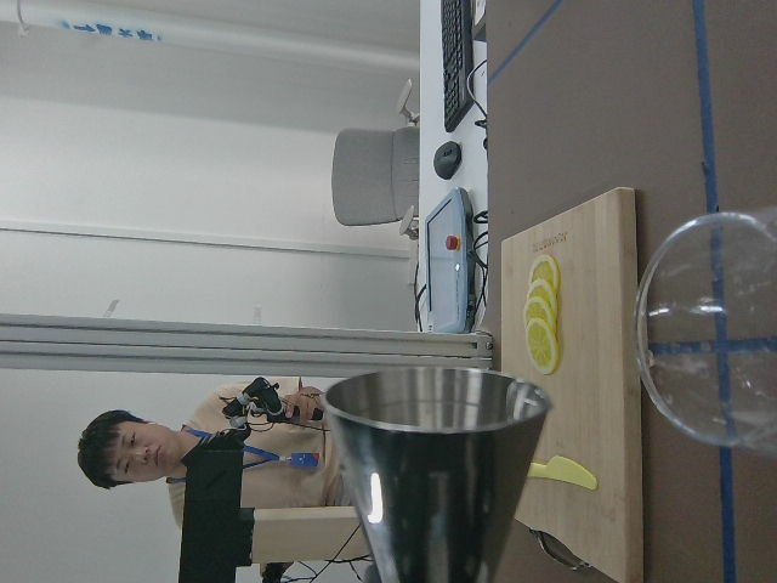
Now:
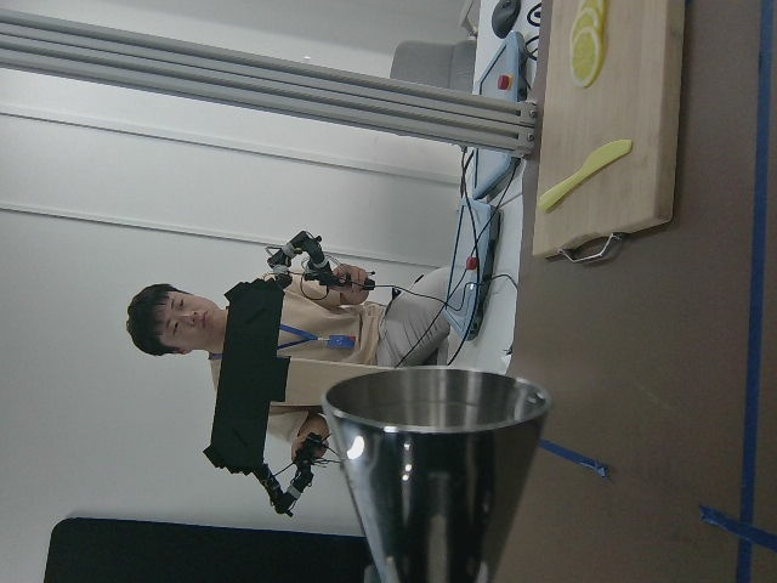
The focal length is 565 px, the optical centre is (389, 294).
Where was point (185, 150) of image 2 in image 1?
[126, 245]
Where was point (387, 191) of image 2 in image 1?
[338, 270]
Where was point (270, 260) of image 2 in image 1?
[225, 411]
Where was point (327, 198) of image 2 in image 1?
[277, 283]
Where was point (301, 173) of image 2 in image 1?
[249, 259]
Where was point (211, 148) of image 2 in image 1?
[154, 242]
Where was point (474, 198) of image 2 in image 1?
hidden
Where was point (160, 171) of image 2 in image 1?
[101, 270]
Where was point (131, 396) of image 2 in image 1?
[84, 511]
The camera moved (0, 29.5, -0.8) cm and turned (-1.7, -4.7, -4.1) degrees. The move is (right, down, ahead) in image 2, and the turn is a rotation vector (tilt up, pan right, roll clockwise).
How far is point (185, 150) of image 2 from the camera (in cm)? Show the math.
Match in image 1: (126, 245)
Lens distortion: small
Corrected for the turn = (126, 245) rotated by (1.7, 4.7, 4.1) degrees = (184, 213)
Shift in y = 213 − 150 = 63 px
Pixels from centre = 213 − 294 = -81 px
Depth = (focal length × move down − pixels from centre × move ahead) ÷ shift = (565 × 29.5 − (-81) × (-0.8)) ÷ 63 = (16667.5 − 64.8) ÷ 63 = 16602.7 ÷ 63 = 263.5 cm
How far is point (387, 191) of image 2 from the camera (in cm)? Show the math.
Match in image 1: (338, 270)
Lens distortion: small
Corrected for the turn = (338, 270) rotated by (1.7, 4.7, 4.1) degrees = (387, 251)
Shift in y = 251 − 191 = 60 px
Pixels from centre = 251 − 294 = -43 px
Depth = (focal length × move down − pixels from centre × move ahead) ÷ shift = (565 × 29.5 − (-43) × (-0.8)) ÷ 60 = (16667.5 − 34.4) ÷ 60 = 16633.1 ÷ 60 = 277.2 cm
